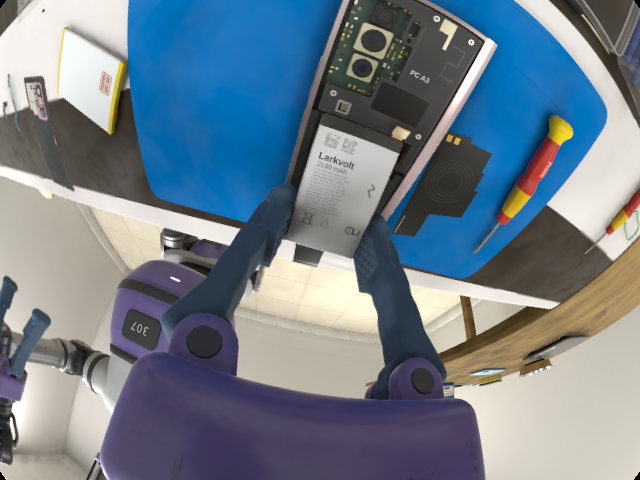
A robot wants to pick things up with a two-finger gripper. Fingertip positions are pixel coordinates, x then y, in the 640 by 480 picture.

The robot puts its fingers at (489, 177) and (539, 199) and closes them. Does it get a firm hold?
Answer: Yes

